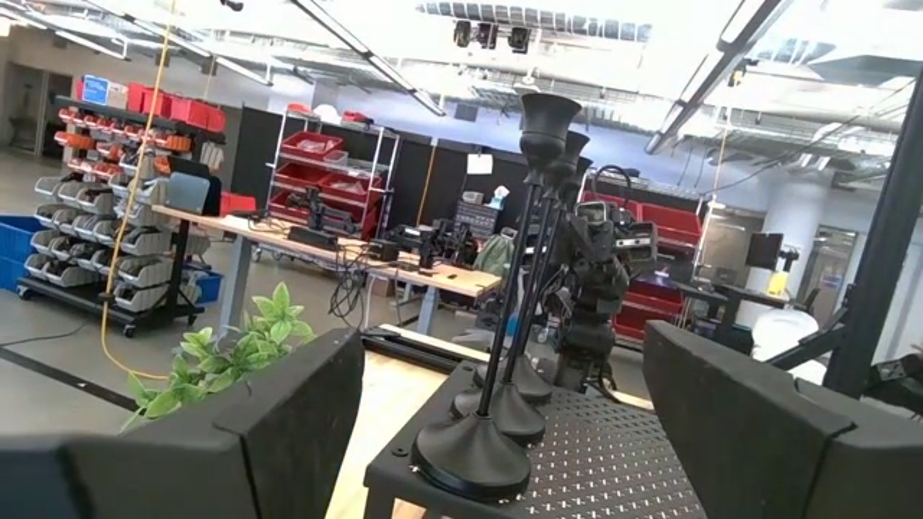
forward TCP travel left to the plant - 20.7 centimetres.
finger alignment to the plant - Left by 20.5 centimetres / down by 13.7 centimetres.
